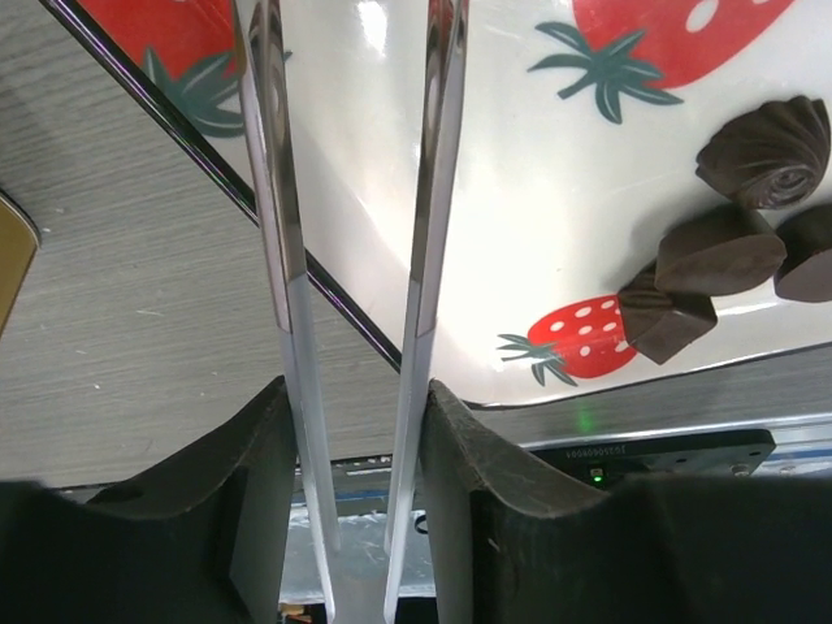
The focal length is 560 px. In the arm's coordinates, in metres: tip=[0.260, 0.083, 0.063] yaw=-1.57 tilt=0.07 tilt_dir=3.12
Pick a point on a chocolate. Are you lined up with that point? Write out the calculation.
Chocolate: at (762, 159)
Where the gripper would land: (357, 251)
Error right in the picture ≈ 0.101 m
Error up in the picture ≈ 0.044 m
Picture right, in the arm's axes = (cos(yaw), sin(yaw)) = (cos(-1.57), sin(-1.57)) = (0.001, -1.000)
Picture up, in the arm's axes = (-sin(yaw), cos(yaw)) = (1.000, 0.001)
Move = error right × picture right + error up × picture up = 0.101 × (0.001, -1.000) + 0.044 × (1.000, 0.001) = (0.044, -0.101) m
Target = tip + move = (0.260, 0.083) + (0.044, -0.101) = (0.304, -0.018) m
Length of the move = √(0.044² + (-0.101)²) = 0.110 m
Lined up (within 0.02 m)? 0.110 ≥ 0.02, so no
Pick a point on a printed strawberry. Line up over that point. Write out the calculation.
Printed strawberry: at (575, 343)
Where the gripper would land: (357, 251)
Error right in the picture ≈ 0.089 m
Error up in the picture ≈ -0.062 m
Picture right, in the arm's axes = (cos(yaw), sin(yaw)) = (cos(-1.57), sin(-1.57)) = (0.001, -1.000)
Picture up, in the arm's axes = (-sin(yaw), cos(yaw)) = (1.000, 0.001)
Move = error right × picture right + error up × picture up = 0.089 × (0.001, -1.000) + (-0.062) × (1.000, 0.001) = (-0.062, -0.089) m
Target = tip + move = (0.260, 0.083) + (-0.062, -0.089) = (0.198, -0.006) m
Length of the move = √((-0.062)² + (-0.089)²) = 0.108 m
Lined up before the move (within 0.02 m)? 0.108 ≥ 0.02, so no
